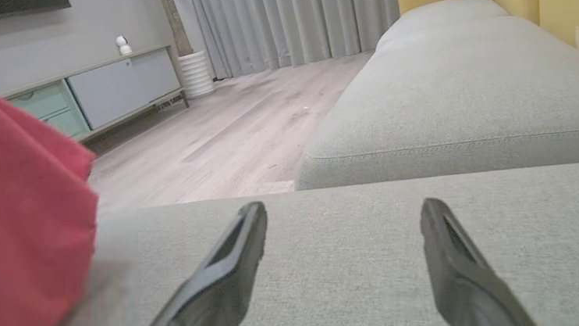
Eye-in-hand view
Tell which is farther away: point 108,106 or point 165,110.
point 165,110
Tell which is farther away: point 104,142 or point 80,285.
point 104,142
Tell which is farther away: point 320,23 or point 129,159.
point 320,23
From the camera, how far is point 208,151 (centimetres)? Just the number.
200
What's the spatial distance between point 129,159 and point 208,151 (centimetres)? Just the number.
53
